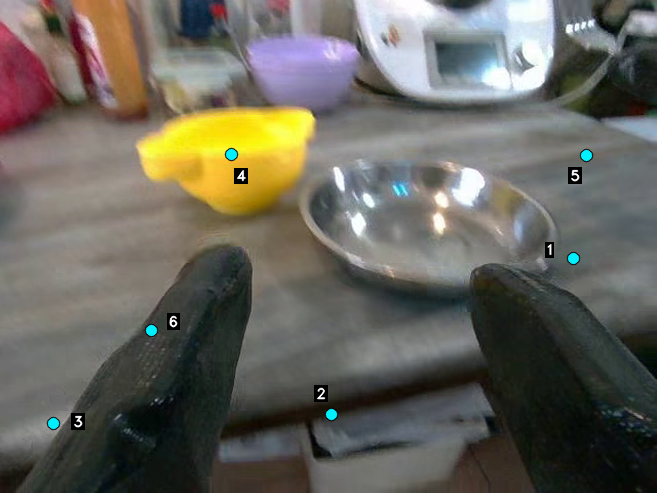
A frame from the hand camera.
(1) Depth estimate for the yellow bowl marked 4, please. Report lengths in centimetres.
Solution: 27.5
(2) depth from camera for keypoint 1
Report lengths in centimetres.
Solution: 27.8
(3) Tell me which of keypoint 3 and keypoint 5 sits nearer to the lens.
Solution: keypoint 3
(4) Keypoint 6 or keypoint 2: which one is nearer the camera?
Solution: keypoint 6
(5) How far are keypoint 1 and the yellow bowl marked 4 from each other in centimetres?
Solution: 23.9
